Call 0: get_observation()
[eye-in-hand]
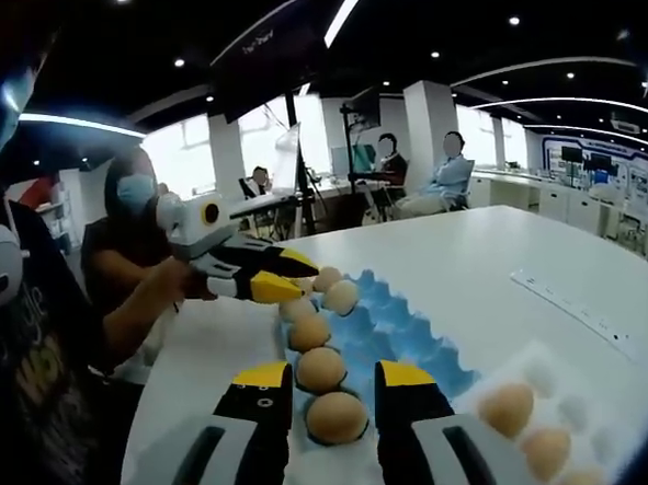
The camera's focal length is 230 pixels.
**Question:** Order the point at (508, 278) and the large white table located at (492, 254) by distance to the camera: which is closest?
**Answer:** point at (508, 278)

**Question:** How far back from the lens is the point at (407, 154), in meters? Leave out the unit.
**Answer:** 4.45

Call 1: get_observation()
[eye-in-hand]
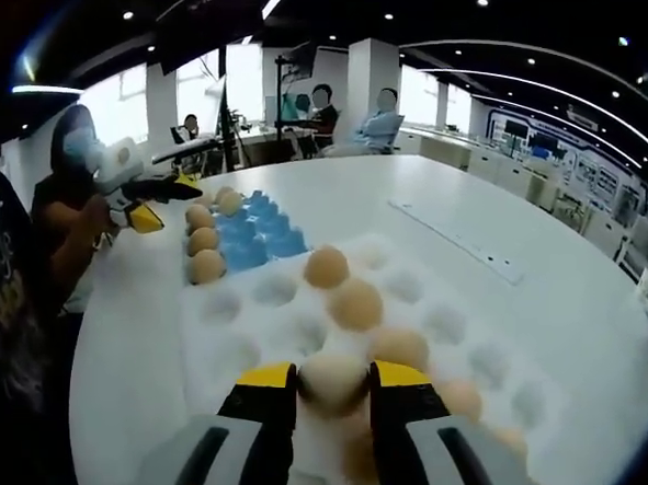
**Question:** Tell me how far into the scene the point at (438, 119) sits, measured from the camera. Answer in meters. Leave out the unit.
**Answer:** 5.18

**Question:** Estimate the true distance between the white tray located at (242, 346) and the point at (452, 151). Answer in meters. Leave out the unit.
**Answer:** 3.51

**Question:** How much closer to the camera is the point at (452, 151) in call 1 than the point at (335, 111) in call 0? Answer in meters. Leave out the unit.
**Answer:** 1.40

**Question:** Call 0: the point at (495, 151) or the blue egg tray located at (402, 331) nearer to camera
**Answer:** blue egg tray located at (402, 331)

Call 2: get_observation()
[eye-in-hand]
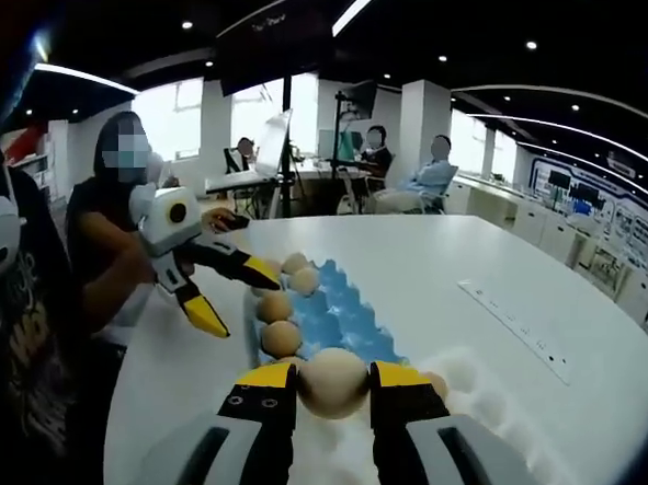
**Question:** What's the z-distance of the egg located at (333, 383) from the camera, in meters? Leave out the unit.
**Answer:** 0.09

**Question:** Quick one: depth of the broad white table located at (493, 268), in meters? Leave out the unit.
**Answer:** 0.46

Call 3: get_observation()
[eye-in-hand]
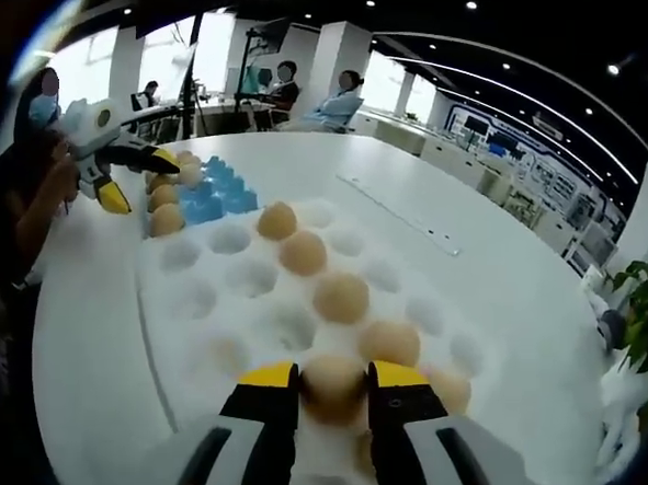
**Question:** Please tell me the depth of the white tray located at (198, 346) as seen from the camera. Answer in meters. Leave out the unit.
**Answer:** 0.12

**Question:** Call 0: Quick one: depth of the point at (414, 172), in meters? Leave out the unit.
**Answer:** 4.12

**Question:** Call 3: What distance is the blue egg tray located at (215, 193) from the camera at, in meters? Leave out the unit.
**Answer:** 0.28

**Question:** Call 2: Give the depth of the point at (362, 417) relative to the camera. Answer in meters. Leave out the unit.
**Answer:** 0.15

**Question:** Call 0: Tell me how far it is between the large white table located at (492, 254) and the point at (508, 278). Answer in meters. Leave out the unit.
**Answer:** 0.11

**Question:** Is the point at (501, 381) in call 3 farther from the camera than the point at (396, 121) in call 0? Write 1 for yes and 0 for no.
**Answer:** 0

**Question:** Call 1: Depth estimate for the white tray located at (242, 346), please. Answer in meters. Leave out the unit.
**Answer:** 0.15

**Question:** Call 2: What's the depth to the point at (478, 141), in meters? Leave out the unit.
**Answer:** 4.68

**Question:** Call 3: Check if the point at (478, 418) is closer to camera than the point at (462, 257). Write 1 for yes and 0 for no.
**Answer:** 1

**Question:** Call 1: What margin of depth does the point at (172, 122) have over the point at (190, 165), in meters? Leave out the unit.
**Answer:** 0.98

